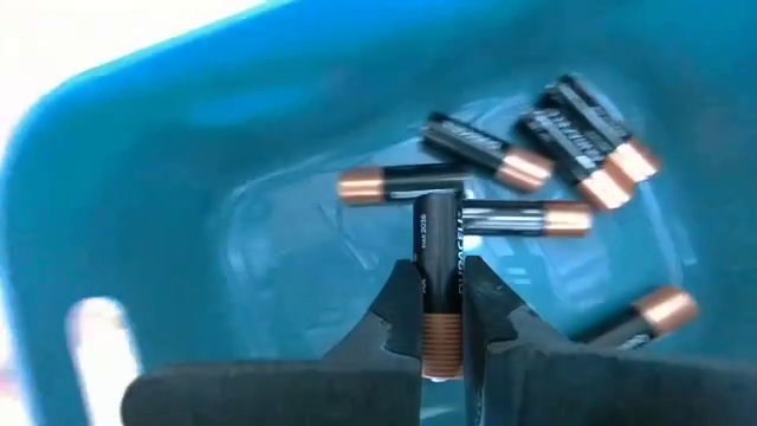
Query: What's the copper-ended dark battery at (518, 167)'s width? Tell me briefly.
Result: About 13mm across.
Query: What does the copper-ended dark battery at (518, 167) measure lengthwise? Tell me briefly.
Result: 48mm.
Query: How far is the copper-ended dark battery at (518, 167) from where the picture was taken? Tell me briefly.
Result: 140mm from the camera.
